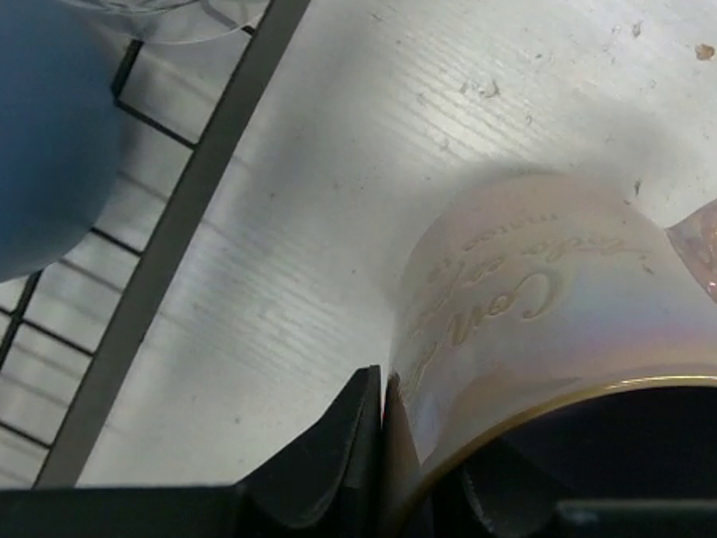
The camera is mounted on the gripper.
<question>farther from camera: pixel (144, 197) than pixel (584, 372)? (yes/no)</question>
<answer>Yes.</answer>
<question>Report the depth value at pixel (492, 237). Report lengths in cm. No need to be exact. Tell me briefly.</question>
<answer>Looks like 14 centimeters.</answer>
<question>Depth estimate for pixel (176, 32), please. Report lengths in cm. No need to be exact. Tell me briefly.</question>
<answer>I'd estimate 19 centimeters.</answer>
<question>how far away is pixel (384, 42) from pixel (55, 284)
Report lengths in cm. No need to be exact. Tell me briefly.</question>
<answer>Around 13 centimeters, point to point.</answer>
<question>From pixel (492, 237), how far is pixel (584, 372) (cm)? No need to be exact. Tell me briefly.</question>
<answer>The distance is about 6 centimeters.</answer>
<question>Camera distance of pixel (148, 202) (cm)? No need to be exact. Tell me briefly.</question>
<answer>21 centimeters.</answer>
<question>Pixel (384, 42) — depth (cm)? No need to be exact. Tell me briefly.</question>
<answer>It's 20 centimeters away.</answer>
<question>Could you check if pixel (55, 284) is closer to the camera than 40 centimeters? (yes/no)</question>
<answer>Yes.</answer>
